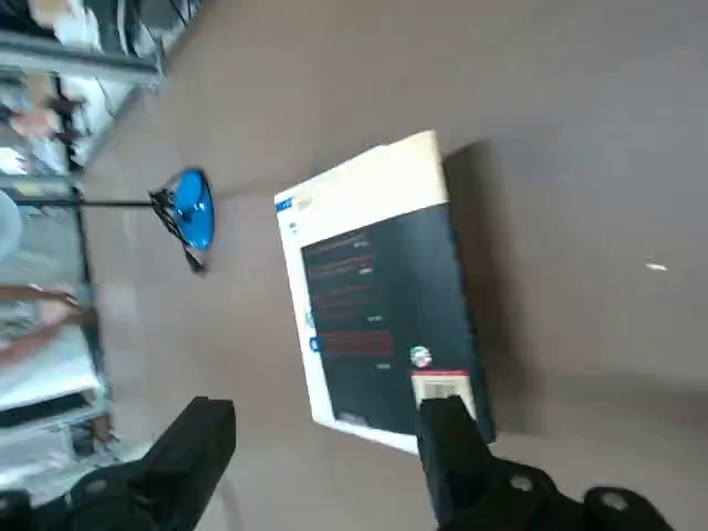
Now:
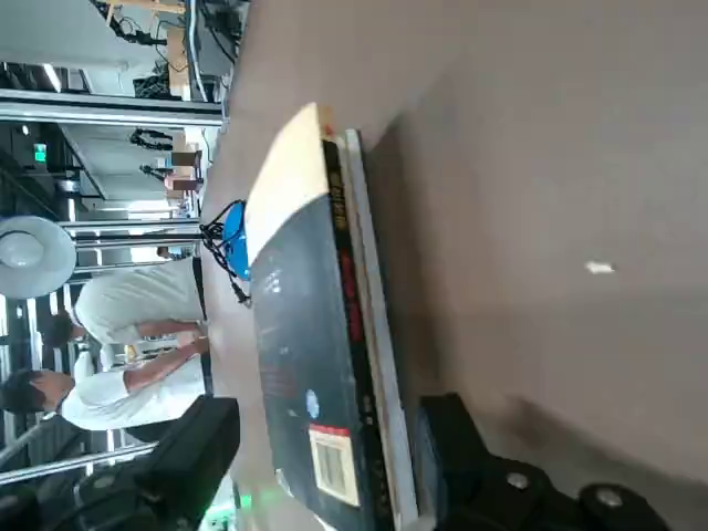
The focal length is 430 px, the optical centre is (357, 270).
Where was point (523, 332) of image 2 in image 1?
[591, 301]
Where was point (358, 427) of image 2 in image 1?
[476, 368]
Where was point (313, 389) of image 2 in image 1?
[423, 346]
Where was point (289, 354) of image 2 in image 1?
[382, 321]
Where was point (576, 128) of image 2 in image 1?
[646, 188]
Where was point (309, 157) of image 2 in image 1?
[424, 174]
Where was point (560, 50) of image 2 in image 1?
[640, 140]
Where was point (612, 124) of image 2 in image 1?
[672, 190]
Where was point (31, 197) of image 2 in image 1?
out of view
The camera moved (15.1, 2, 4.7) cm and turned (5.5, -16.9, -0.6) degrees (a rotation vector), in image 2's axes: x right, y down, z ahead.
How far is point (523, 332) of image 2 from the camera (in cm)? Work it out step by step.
Same point in image 1: (591, 301)
Lens distortion: small
Without the rotation = (591, 301) rotated by (-5.5, 16.9, 0.6) degrees = (799, 361)
Shift in x = 799 - 523 = 276 px
Pixels from centre = 799 - 357 = 442 px
Depth = (focal length * move right - pixels from centre * move ahead) / shift = (430 * 15.1 - 442 * 4.7) / 276 = (6493 - 2077.4) / 276 = 4415.6 / 276 = 16.0 cm
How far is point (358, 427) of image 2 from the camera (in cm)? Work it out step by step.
Same point in image 1: (476, 368)
Lens distortion: small
Without the rotation = (476, 368) rotated by (-5.5, 16.9, 0.6) degrees = (635, 433)
Shift in x = 635 - 358 = 277 px
Pixels from centre = 635 - 357 = 278 px
Depth = (focal length * move right - pixels from centre * move ahead) / shift = (430 * 15.1 - 278 * 4.7) / 277 = (6493 - 1306.6) / 277 = 5186.4 / 277 = 18.7 cm
